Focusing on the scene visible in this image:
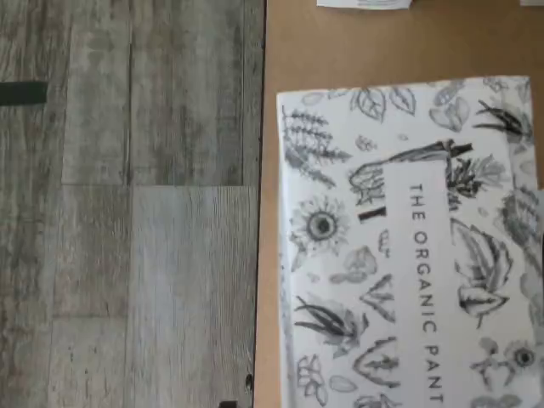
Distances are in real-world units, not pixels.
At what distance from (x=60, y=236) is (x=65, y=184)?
3.9 cm

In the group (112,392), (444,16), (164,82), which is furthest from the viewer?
(164,82)

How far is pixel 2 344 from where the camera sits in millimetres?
369

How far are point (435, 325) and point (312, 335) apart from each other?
28 millimetres

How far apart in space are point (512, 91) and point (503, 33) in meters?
0.22

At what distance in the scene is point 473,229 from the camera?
120mm

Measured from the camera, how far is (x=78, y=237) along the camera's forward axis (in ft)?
1.24

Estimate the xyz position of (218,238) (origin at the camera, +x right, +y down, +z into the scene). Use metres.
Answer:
(-0.045, 0.019, 0.380)

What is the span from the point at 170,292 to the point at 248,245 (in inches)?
2.62

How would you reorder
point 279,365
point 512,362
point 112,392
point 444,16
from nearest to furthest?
point 512,362 < point 279,365 < point 444,16 < point 112,392

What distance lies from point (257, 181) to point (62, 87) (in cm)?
16.6

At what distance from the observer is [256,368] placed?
0.989 ft

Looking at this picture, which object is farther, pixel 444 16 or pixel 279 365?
pixel 444 16

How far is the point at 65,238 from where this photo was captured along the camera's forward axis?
379mm

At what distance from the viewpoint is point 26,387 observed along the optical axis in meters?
0.36

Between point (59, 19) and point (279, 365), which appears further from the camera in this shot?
point (59, 19)

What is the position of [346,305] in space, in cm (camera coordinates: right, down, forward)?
(1.6, 2.2, 12.0)

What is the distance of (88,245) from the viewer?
378 millimetres

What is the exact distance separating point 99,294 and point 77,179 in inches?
3.42

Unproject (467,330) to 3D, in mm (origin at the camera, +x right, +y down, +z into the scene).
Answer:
(42, 26, 115)

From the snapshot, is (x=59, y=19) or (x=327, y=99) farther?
(x=59, y=19)

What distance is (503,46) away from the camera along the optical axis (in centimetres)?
31.9

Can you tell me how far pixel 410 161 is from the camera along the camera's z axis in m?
0.12
